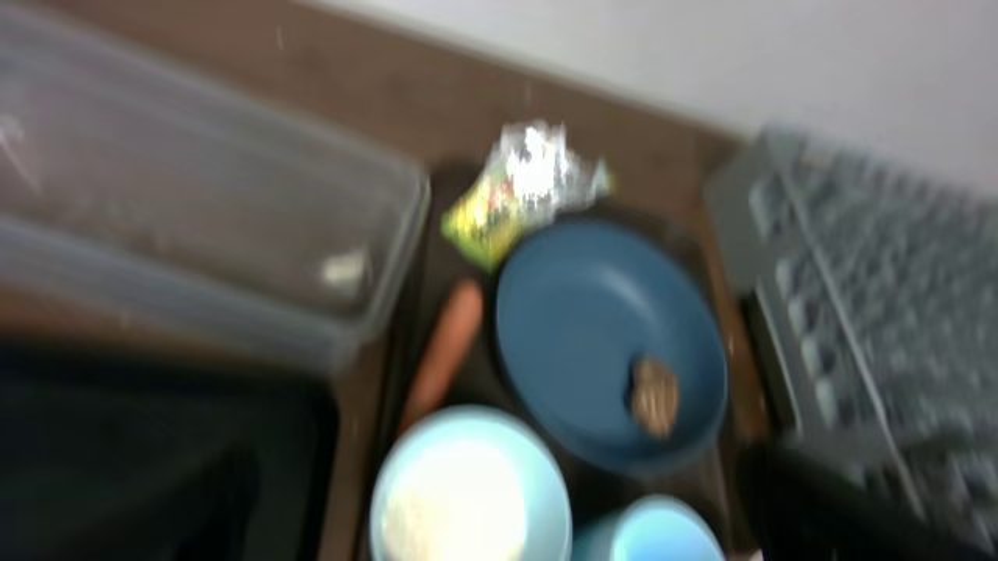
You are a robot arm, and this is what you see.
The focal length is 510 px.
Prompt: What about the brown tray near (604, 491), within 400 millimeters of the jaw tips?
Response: Yes.

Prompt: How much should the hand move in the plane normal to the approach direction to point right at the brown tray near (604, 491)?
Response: Right 76 millimeters / down 233 millimeters.

